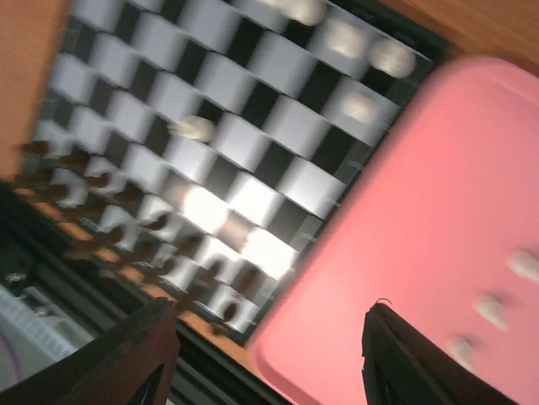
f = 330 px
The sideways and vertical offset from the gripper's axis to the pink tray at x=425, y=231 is 11 centimeters to the right and 5 centimeters down.
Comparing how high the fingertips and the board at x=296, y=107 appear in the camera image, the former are lower.
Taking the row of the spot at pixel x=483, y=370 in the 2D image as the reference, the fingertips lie above it.
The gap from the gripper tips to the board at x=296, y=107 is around 17 centimeters.
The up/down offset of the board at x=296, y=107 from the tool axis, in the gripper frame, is 3 centimeters up.
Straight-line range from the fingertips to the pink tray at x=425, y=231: 19 centimeters.
